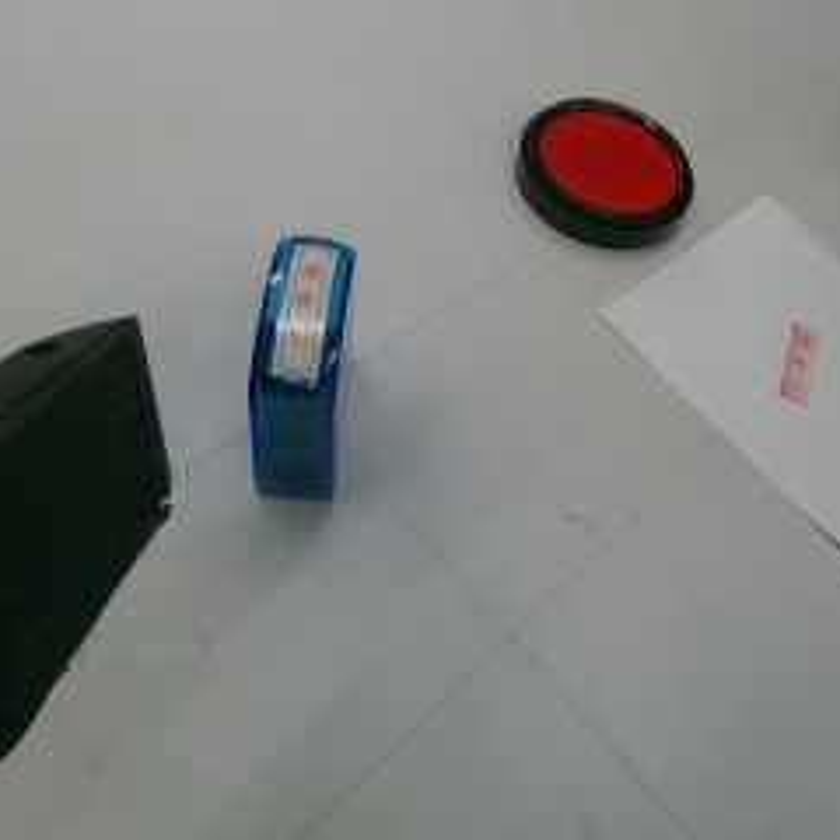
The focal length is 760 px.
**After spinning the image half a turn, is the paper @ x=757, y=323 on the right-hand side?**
no

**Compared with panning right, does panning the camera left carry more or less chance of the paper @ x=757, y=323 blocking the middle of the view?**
less

